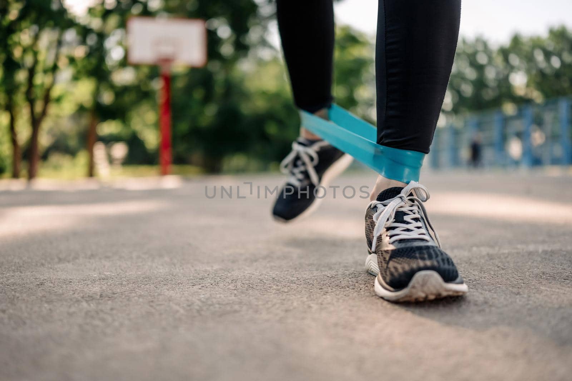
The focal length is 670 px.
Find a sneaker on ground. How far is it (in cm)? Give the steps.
Location: (408, 248)
Opposite edges: (384, 190), (429, 300)
Size in the image = √((429 - 384)² + (300 - 190)²) = 119 px
Actual size ≈ 14.0 cm
Depth = focal length × actual size / size in the image = 670 × 14.0 / 119 = 78.8 cm
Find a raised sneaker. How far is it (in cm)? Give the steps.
Location: (307, 178)
Opposite edges: (280, 221), (328, 143)
Size in the image = √((328 - 280)² + (221 - 143)²) = 92 px
Actual size ≈ 16.0 cm
Depth = focal length × actual size / size in the image = 670 × 16.0 / 92 = 116.5 cm
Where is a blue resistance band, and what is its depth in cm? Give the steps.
Location: (364, 144)
Opposite edges: (301, 111), (419, 174)
Size in the image = √((419 - 301)² + (174 - 111)²) = 134 px
Actual size ≈ 19.4 cm
Depth = focal length × actual size / size in the image = 670 × 19.4 / 134 = 97.0 cm
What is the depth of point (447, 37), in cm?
82.8
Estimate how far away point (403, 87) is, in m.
0.83
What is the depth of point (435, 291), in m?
0.73
